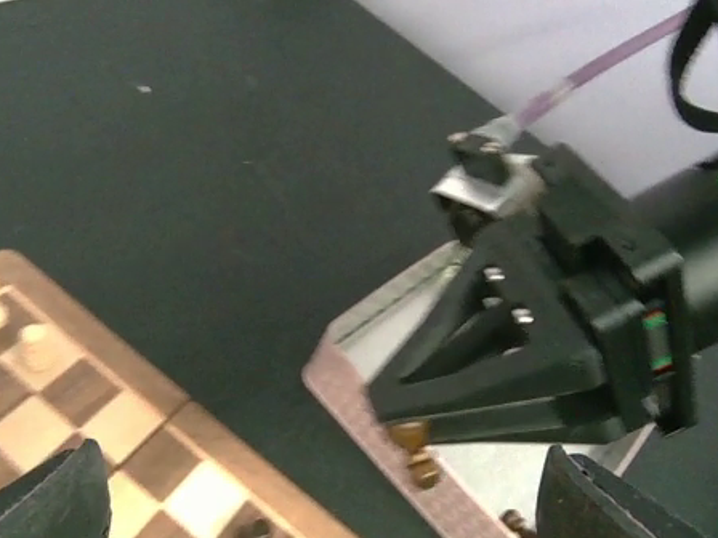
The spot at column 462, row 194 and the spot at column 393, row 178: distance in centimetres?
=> 27.2
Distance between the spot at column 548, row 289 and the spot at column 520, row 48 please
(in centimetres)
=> 54.5
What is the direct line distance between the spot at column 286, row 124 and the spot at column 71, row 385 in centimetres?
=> 30.5
